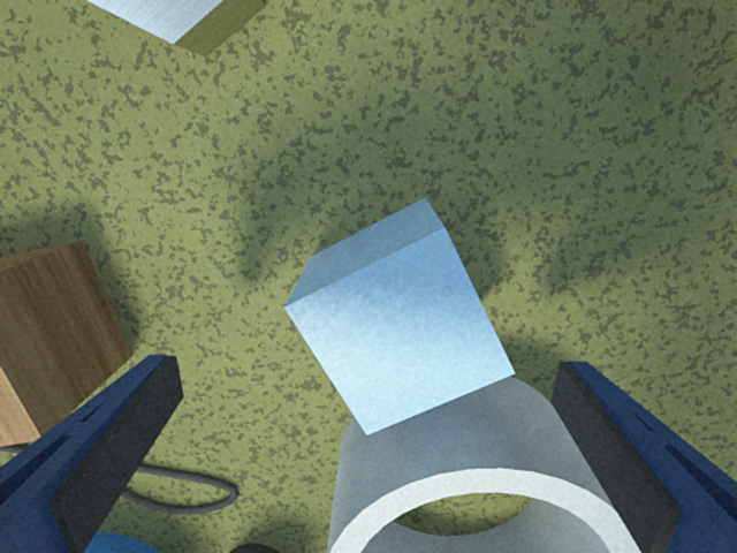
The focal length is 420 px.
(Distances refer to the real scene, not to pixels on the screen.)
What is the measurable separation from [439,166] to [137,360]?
12.7 cm

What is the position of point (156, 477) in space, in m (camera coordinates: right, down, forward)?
(-0.088, 0.083, 0.172)

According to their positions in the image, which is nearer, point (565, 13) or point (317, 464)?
point (565, 13)

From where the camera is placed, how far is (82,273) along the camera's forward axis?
0.446 feet

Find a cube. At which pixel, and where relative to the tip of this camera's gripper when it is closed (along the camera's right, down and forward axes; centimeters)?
(396, 319), offset (0.7, -1.5, -0.4)

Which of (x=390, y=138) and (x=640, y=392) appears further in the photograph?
(x=640, y=392)

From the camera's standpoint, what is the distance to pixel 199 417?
0.162 metres

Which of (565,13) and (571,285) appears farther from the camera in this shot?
(571,285)

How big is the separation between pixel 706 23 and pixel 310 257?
0.130 m

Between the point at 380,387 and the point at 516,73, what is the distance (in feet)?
0.312

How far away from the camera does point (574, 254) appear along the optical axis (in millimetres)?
136

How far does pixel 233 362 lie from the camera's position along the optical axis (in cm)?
15.3

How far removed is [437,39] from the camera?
0.382 ft

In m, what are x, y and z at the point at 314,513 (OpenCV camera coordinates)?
(-0.023, 0.100, 0.177)

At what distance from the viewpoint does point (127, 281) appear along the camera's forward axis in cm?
14.3

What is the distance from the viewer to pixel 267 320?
14.7cm

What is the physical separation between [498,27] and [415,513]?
0.179 metres

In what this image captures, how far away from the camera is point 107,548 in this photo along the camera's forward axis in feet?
0.582
